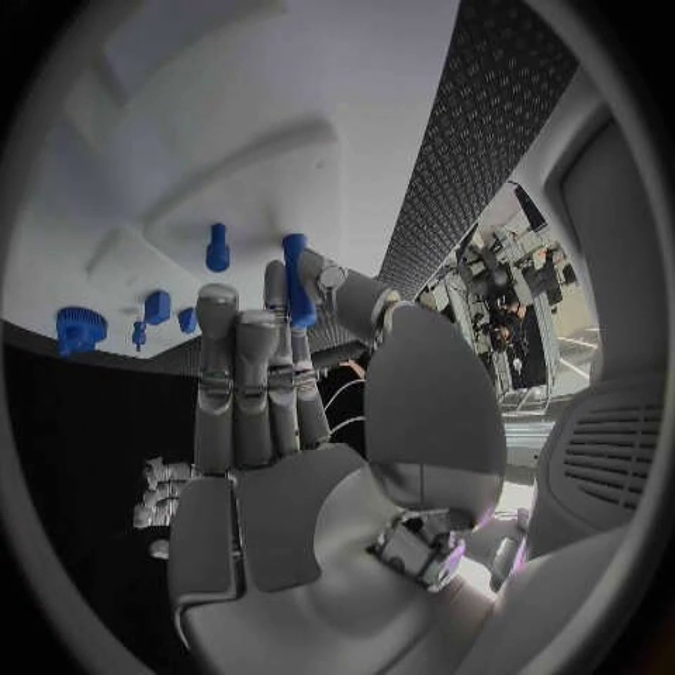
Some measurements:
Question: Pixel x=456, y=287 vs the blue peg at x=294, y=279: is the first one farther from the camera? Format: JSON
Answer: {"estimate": true}

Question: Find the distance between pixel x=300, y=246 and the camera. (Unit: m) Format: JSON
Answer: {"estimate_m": 0.113}

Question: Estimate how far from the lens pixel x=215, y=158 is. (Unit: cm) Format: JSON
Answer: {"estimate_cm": 5.9}

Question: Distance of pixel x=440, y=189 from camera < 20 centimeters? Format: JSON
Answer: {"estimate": true}

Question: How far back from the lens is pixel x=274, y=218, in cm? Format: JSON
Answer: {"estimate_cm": 9.9}

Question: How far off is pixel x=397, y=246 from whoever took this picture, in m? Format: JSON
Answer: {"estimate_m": 0.181}

